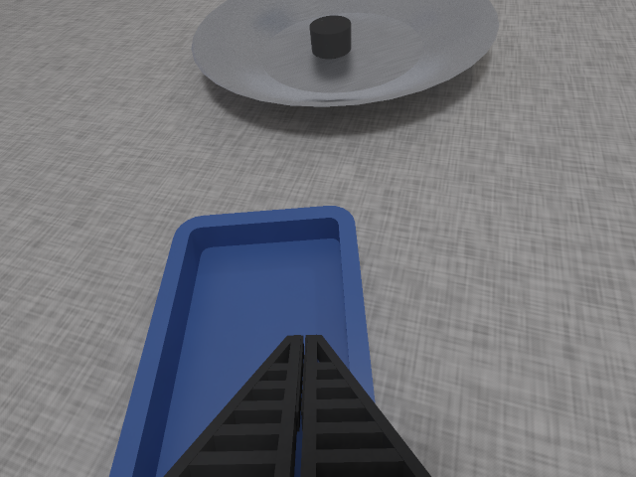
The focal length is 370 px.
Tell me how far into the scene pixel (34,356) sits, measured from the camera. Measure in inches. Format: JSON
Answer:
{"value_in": 5.8}
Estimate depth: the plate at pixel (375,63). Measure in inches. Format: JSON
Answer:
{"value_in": 9.9}
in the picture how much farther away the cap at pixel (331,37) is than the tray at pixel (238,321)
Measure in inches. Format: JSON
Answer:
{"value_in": 4.0}
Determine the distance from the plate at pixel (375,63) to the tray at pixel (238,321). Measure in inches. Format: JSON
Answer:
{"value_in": 7.8}
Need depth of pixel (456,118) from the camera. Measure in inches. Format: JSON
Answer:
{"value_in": 8.4}
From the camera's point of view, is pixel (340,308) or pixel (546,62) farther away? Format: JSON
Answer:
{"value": "pixel (546,62)"}
